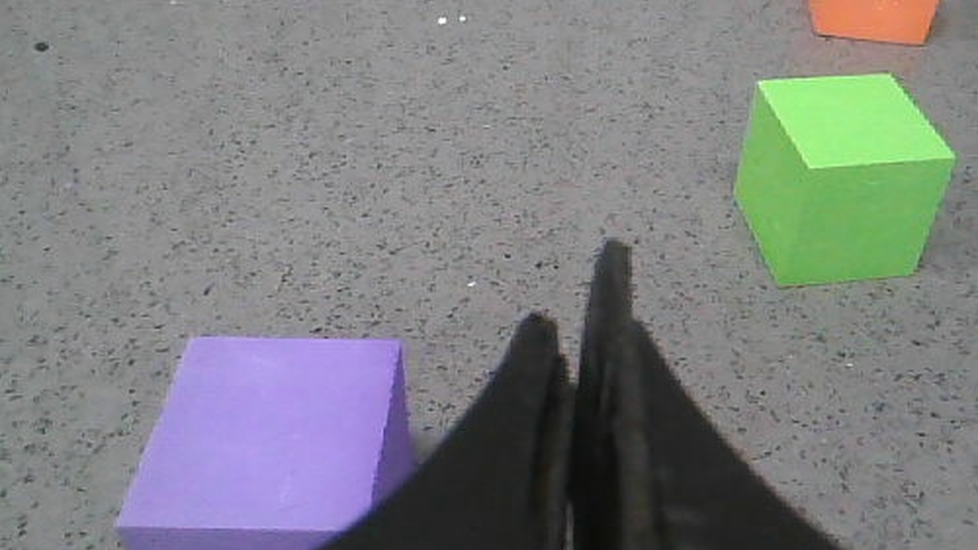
Question: distance camera the green cube
Use mm. Leave out the unit.
Answer: 356

Question: How far should the jaws open to grab the green cube in mm? Leave out the unit.
Answer: 91

